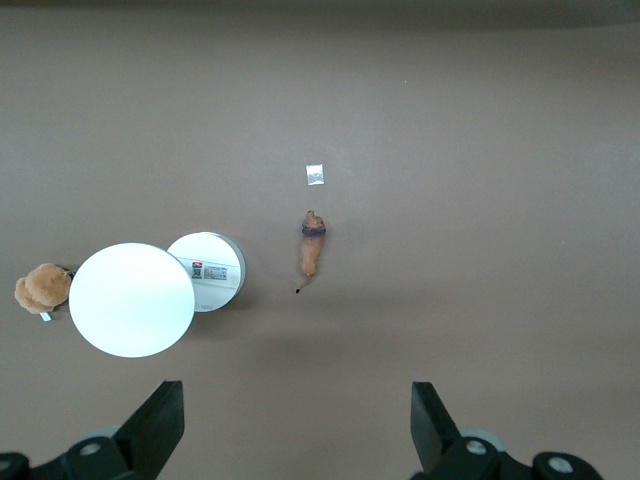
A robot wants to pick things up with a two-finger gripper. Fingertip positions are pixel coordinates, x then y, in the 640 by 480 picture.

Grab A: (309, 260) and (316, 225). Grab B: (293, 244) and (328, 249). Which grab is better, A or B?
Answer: B

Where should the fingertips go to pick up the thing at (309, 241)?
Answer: [[295, 241], [330, 243]]

